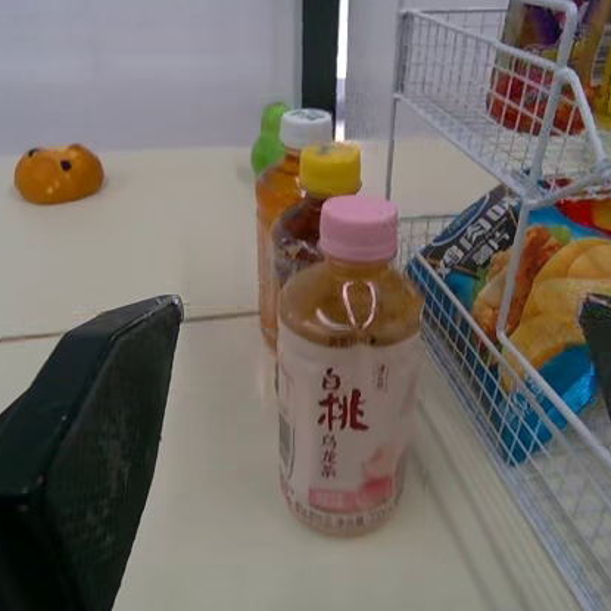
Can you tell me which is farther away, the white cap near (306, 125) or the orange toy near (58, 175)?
The orange toy.

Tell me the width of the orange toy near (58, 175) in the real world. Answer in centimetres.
5.5 cm.

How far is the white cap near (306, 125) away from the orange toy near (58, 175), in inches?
14.1 in.

